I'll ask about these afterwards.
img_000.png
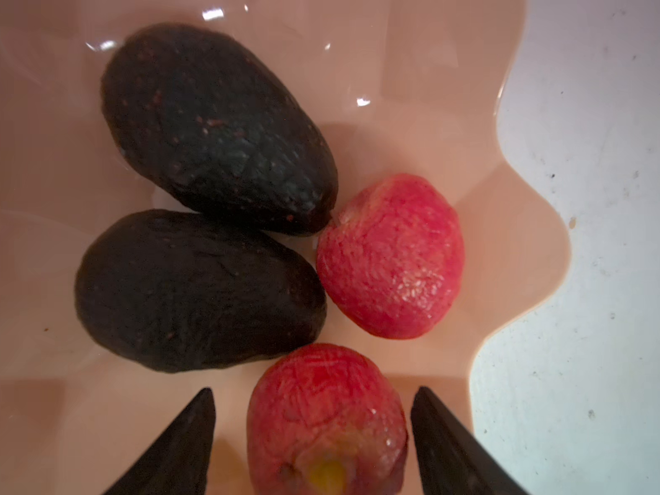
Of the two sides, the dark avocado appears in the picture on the left.
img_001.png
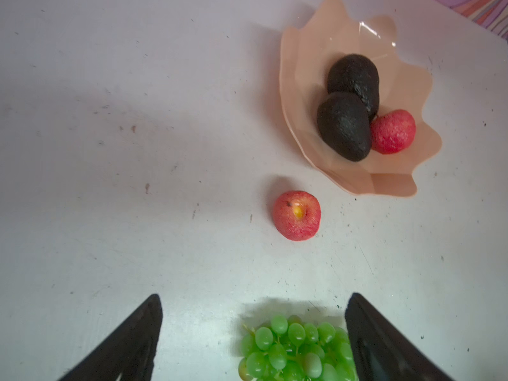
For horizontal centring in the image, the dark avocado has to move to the left.
